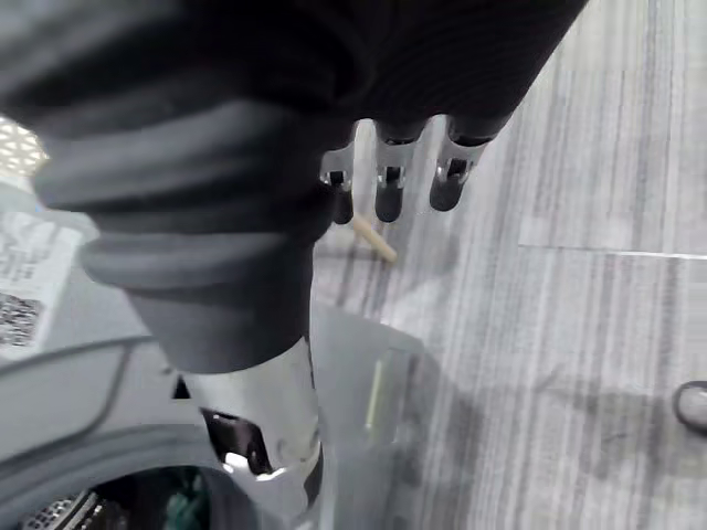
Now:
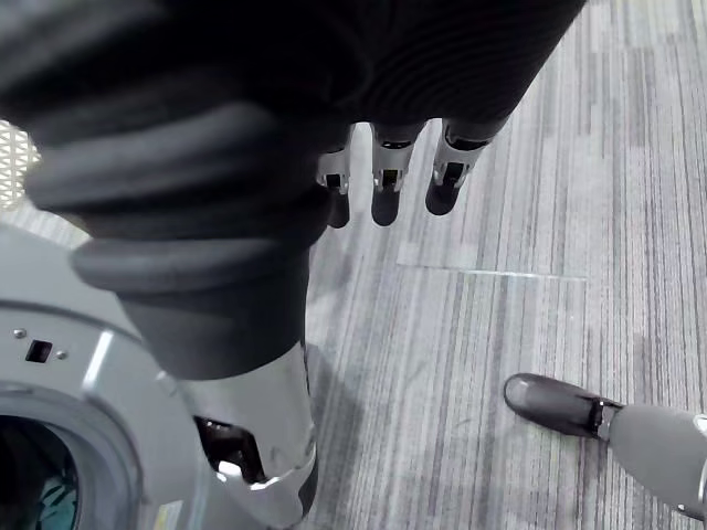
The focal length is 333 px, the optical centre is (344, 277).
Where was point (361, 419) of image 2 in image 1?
[480, 424]
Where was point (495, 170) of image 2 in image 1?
[653, 123]
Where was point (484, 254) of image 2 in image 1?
[642, 231]
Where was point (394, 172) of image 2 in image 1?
on the gripper
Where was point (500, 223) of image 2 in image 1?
[664, 191]
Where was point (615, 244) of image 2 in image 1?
out of view
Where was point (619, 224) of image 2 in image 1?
out of view
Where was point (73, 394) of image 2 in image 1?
hidden
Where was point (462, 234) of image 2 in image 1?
[610, 206]
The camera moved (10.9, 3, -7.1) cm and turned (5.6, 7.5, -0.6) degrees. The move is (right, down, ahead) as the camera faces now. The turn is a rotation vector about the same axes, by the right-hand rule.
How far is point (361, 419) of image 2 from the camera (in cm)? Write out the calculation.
Same point in image 1: (480, 424)
Lens distortion: small
Corrected for the turn = (480, 424) rotated by (-5.6, -7.5, 0.6) degrees = (435, 458)
Shift in x = 435 - 361 = 74 px
Pixels from centre = 435 - 344 = 91 px
Depth = (focal length * move right - pixels from centre * move ahead) / shift = (333 * 10.9 - 91 * (-7.1)) / 74 = (3629.7 - (-646.1)) / 74 = 4275.8 / 74 = 57.8 cm
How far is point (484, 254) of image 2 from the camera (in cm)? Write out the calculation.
Same point in image 1: (642, 231)
Lens distortion: small
Corrected for the turn = (642, 231) rotated by (-5.6, -7.5, 0.6) degrees = (570, 269)
Shift in x = 570 - 484 = 86 px
Pixels from centre = 570 - 344 = 226 px
Depth = (focal length * move right - pixels from centre * move ahead) / shift = (333 * 10.9 - 226 * (-7.1)) / 86 = (3629.7 - (-1604.6)) / 86 = 5234.3 / 86 = 60.9 cm
